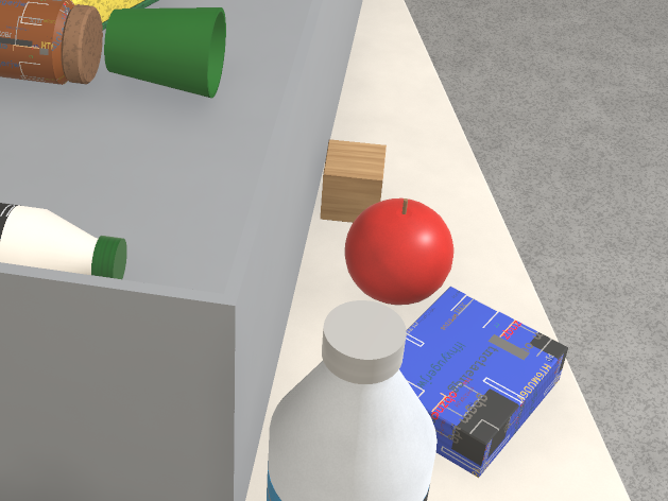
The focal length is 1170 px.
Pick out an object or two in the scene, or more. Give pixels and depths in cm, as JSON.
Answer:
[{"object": "block", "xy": [352, 179], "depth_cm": 74.4}, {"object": "bottle", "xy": [353, 420], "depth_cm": 42.9}, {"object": "box", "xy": [477, 376], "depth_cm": 63.4}]

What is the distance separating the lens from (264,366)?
60.4 cm

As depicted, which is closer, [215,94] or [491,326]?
[491,326]

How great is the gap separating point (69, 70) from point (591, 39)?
1812 millimetres

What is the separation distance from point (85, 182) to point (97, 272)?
0.127 metres

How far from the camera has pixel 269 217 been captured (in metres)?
0.534

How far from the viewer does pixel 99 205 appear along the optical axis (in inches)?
29.97

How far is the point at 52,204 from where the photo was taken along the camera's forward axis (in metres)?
0.759

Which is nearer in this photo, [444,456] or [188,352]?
[188,352]

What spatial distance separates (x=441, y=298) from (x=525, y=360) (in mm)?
63

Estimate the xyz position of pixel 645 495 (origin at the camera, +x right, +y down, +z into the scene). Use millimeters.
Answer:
(417, 328, 1583)

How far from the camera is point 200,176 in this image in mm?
790

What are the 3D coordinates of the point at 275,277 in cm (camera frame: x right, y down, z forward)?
(-3.0, 1.4, 59.6)

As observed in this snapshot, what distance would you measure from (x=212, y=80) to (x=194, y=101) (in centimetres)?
2.6

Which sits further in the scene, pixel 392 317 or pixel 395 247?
pixel 395 247

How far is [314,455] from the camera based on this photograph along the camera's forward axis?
43.6 cm

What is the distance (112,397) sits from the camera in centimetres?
50.9

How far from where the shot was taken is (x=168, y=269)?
720mm
